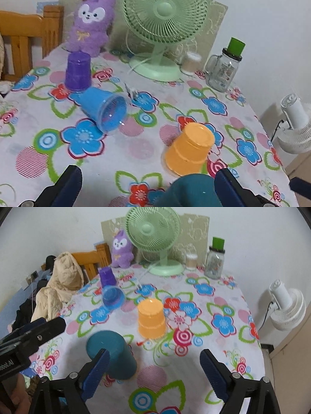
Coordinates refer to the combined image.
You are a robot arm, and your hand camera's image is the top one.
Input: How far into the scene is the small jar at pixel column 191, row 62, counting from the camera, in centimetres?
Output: 60.3 cm
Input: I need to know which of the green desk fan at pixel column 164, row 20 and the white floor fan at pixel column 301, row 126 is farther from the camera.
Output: the white floor fan
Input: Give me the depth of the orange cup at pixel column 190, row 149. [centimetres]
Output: 26.6 cm
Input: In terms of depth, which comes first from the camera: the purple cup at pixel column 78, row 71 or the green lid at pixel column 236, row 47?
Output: the purple cup
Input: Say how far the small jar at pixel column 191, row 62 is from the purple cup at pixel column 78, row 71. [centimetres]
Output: 39.1 cm
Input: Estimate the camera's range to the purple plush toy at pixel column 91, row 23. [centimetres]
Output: 49.7 cm
